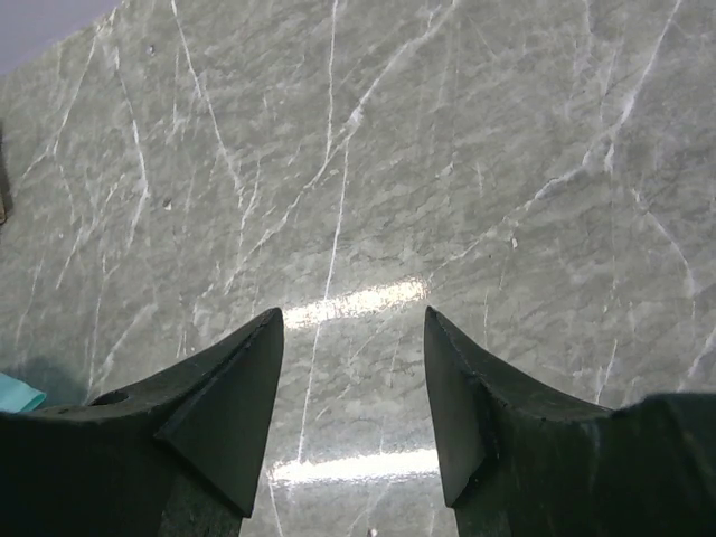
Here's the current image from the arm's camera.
less depth (the point at (688, 86) vs the point at (46, 388)) = point at (688, 86)
measured distance the point at (303, 68) to the point at (488, 88) (inches) = 7.3
the point at (688, 86) → the point at (46, 388) length (inches) = 28.0
closer: the point at (303, 68) or the point at (91, 73) = point at (303, 68)
farther item, the point at (248, 18) vs the point at (68, 78) = point at (68, 78)
